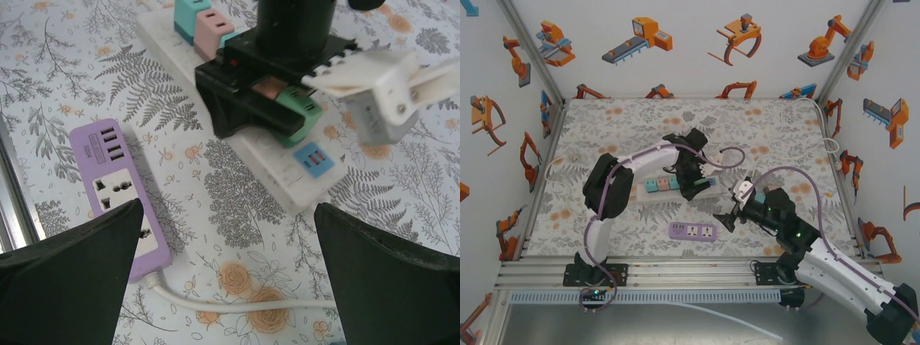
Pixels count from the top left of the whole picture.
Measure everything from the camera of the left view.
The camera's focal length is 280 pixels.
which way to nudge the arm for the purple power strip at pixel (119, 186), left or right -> Should be left.
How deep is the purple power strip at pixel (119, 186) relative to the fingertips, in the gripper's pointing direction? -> About 77mm along the axis.
